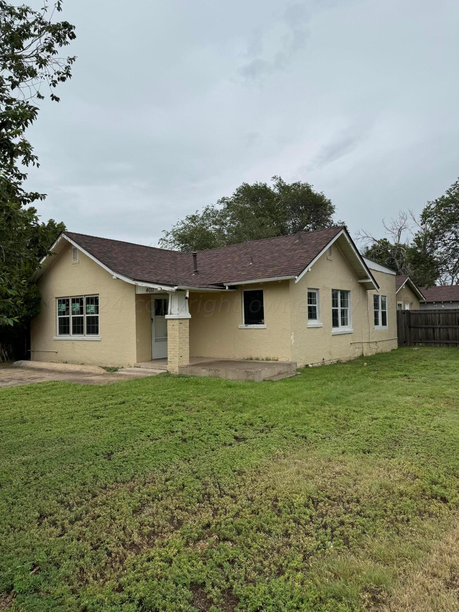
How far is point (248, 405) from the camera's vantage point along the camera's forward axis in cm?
788

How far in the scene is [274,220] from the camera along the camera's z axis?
41.7 meters

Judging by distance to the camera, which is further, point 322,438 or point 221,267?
point 221,267

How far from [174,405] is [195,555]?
4.86 meters

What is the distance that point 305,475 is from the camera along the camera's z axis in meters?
4.51

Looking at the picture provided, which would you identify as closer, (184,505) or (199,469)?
(184,505)

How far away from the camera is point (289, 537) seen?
3344mm

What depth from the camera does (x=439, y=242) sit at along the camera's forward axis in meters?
31.6

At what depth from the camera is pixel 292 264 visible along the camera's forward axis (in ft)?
43.0

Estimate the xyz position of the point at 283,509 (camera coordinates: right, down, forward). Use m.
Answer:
(0.52, 1.95, 3.78)

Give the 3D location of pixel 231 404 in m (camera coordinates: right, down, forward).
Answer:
(0.05, 1.99, 8.00)

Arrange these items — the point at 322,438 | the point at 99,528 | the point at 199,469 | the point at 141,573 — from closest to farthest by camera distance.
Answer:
the point at 141,573, the point at 99,528, the point at 199,469, the point at 322,438

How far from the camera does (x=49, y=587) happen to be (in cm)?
279

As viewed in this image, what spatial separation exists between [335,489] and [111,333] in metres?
10.8

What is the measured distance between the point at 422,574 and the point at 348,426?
3780mm

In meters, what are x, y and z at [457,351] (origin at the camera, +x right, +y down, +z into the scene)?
(10.42, 2.09, 18.05)

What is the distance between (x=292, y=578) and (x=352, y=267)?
15.1m

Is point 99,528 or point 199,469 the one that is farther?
point 199,469

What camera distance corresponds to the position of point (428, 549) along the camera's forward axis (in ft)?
10.2

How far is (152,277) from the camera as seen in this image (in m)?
13.0

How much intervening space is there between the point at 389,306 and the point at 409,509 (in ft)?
59.8

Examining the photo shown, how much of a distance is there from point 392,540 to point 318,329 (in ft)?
36.8

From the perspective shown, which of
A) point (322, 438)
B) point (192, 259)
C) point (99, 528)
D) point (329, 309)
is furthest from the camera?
point (192, 259)
